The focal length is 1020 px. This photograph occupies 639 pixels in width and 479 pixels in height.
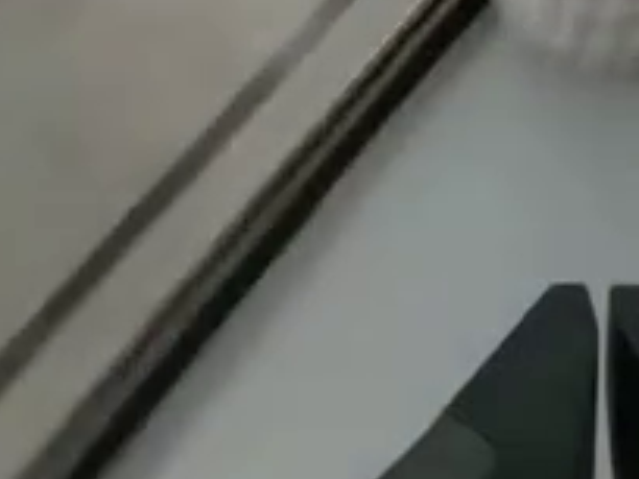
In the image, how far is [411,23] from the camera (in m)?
0.514

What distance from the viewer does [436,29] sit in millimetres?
508

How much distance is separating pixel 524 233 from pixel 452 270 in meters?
0.033

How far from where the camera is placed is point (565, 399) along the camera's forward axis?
0.076 m

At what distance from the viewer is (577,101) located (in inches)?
17.63

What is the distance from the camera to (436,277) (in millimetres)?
413

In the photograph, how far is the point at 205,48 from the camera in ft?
8.025

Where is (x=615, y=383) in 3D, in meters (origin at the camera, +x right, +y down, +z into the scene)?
(0.027, 0.013, 0.090)

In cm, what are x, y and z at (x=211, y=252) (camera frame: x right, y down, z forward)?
(-4.5, 0.5, 45.8)

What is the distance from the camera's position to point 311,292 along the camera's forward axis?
1.421 feet

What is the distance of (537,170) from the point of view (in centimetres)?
43.0

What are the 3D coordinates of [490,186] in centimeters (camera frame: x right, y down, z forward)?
(7.4, -2.3, 43.5)

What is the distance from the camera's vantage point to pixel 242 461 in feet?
1.284
